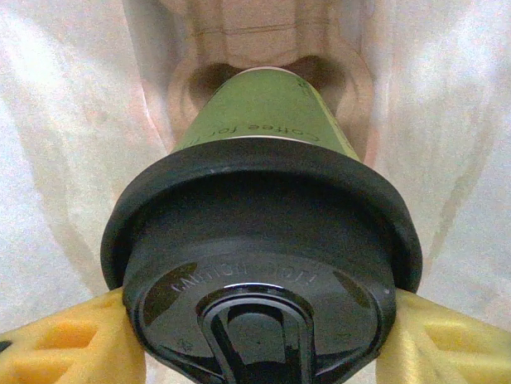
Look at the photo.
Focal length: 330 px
Would you say the takeout coffee at <259, 115> sits under 21 cm away from the camera? Write 1 for yes and 0 for no.
Answer:
1
Estimate the camera's range to the black lid at <259, 256>. Use centimetres.
Answer:
That's 6.0 cm.
Find the distance between the cardboard carrier at <259, 33> and the camera. Use centimetres.
Answer:
Roughly 15.3 cm.
